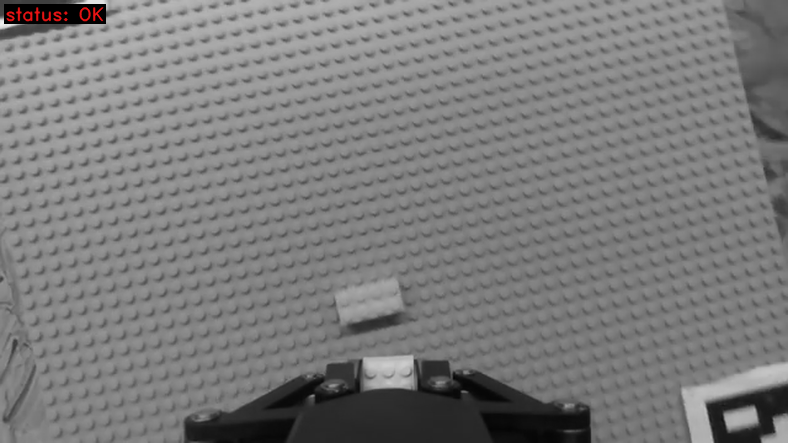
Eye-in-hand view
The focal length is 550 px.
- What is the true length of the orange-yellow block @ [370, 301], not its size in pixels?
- 3.3 centimetres
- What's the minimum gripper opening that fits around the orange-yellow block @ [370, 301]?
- 1.8 centimetres
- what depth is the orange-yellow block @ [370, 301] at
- 27.5 centimetres
